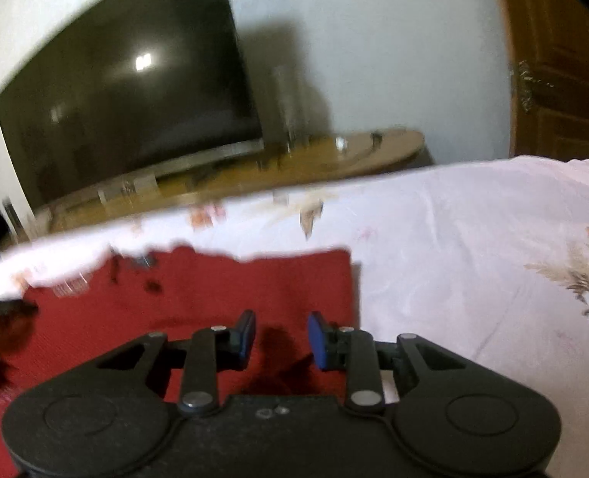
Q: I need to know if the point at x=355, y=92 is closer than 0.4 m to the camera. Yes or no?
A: No.
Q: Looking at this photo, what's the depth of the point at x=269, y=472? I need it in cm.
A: Approximately 3.5 cm.
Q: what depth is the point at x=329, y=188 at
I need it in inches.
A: Approximately 14.8 in.
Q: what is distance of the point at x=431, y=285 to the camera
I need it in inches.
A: Approximately 7.9 in.
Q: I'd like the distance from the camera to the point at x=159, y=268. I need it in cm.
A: Approximately 26.7 cm.
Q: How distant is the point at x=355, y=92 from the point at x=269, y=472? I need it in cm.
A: Approximately 106.1 cm.
